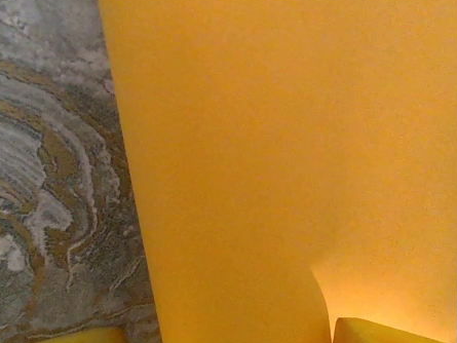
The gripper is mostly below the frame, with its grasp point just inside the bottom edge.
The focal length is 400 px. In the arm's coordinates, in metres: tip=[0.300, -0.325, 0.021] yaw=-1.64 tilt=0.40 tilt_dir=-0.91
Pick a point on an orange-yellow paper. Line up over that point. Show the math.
Orange-yellow paper: pixel (290, 74)
Going straight down, the gripper lands at: (224, 341)
Gap right in the picture ≈ 0.015 m
Gap up in the picture ≈ 0.059 m
Picture right, in the arm's axes = (cos(yaw), sin(yaw)) = (cos(-1.64), sin(-1.64)) = (-0.069, -0.998)
Picture up, in the arm's axes = (-sin(yaw), cos(yaw)) = (0.998, -0.069)
Move = gap right × picture right + gap up × picture up = 0.015 × (-0.069, -0.998) + 0.059 × (0.998, -0.069) = (0.058, -0.019) m
Target = tip + move = (0.300, -0.325) + (0.058, -0.019) = (0.358, -0.344) m
Length of the move = √(0.058² + (-0.019)²) = 0.061 m
Already lined up (within 0.02 m)? 0.061 ≥ 0.02, so no
